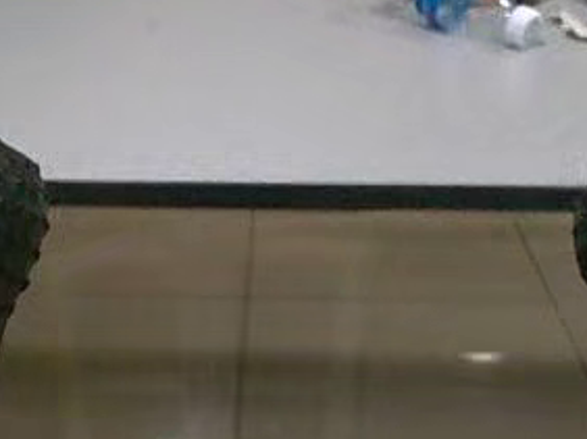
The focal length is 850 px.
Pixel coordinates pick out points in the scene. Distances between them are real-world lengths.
- the spot at pixel column 585, row 21 to the spot at pixel column 427, row 1 dist: 12.0cm
- camera-to-spot at pixel column 363, row 82 distance: 52.5cm
- viewer distance to the spot at pixel column 427, row 1: 60.8cm
- the spot at pixel column 452, row 177 observed depth: 41.4cm
- depth at the spot at pixel column 560, row 138: 45.7cm
- depth to the spot at pixel column 573, row 42: 59.8cm
